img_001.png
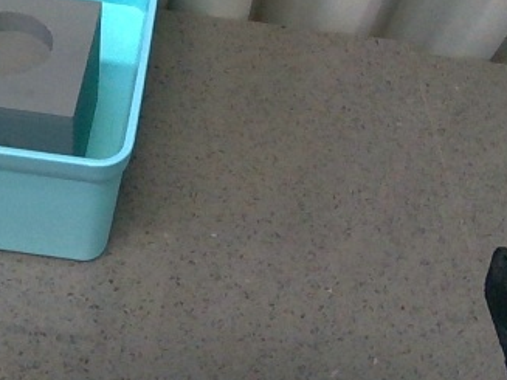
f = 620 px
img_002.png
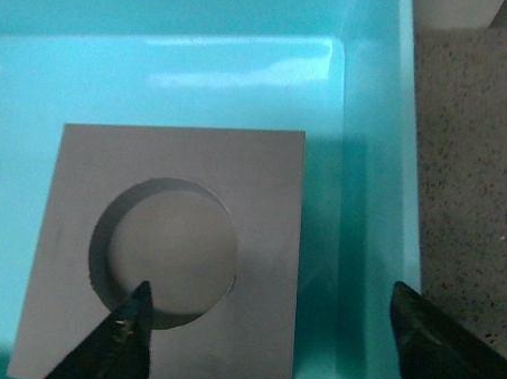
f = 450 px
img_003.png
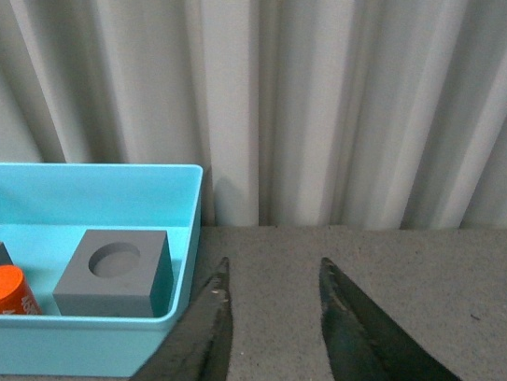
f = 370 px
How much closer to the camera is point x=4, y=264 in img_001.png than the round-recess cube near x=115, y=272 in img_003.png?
4.9 centimeters

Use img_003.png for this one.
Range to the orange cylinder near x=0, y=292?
32.6 centimeters

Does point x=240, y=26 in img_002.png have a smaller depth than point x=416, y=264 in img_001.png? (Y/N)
Y

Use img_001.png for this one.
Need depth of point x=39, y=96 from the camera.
28.4 centimeters

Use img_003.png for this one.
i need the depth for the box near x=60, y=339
30.2 centimeters

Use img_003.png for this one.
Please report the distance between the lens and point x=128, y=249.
39.0 centimeters

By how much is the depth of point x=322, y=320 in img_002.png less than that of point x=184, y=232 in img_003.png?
31.2 centimeters

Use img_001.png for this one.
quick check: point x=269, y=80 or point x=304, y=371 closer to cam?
point x=304, y=371

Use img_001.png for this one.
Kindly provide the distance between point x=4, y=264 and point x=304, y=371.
16.4 centimeters

